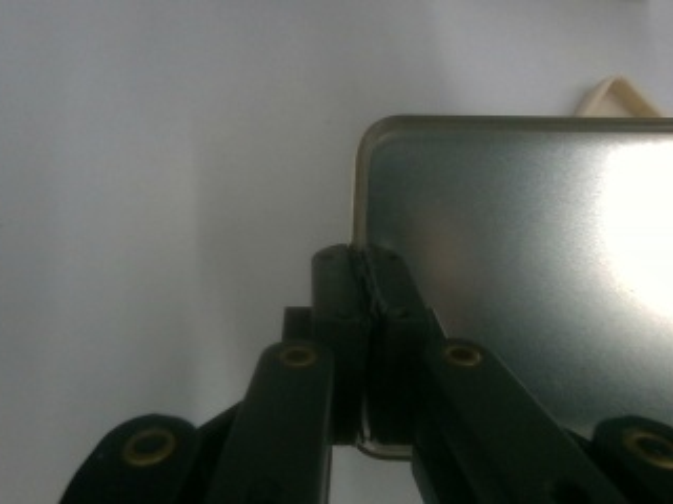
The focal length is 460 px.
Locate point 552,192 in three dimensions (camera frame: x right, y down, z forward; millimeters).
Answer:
(47, -13, 102)

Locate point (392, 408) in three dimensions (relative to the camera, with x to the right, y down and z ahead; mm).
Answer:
(9, 26, 78)

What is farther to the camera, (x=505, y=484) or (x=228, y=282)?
(x=228, y=282)

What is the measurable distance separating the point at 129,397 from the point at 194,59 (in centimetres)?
13.0

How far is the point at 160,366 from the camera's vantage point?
0.148m

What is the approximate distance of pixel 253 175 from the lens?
177 millimetres

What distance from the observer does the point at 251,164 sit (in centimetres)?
17.8

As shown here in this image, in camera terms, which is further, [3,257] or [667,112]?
[667,112]

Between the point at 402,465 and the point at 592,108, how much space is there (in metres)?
0.210

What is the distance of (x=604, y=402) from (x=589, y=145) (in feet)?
0.213

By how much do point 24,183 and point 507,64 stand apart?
0.754 feet

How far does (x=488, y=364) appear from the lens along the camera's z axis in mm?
69

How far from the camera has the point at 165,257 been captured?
0.515ft

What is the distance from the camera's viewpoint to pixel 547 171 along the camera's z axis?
0.331ft

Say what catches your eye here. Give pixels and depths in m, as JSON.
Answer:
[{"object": "case", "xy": [552, 295], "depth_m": 0.110}]

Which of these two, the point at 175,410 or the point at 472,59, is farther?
the point at 472,59

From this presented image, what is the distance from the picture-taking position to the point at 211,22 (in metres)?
0.187

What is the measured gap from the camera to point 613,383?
0.386ft
